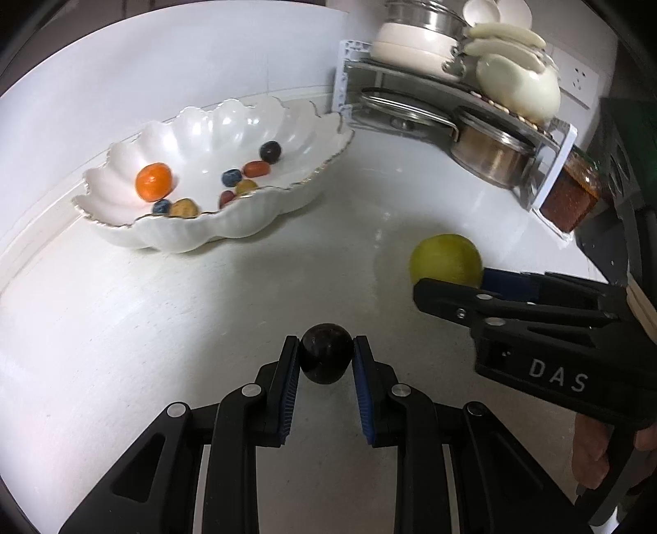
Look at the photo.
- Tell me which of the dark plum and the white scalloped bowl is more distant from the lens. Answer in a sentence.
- Looking at the dark plum and the white scalloped bowl, the one further back is the white scalloped bowl.
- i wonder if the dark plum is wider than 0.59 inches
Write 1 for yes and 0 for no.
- 1
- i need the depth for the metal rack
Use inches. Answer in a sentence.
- The estimated depth of the metal rack from the camera is 11.2 inches.
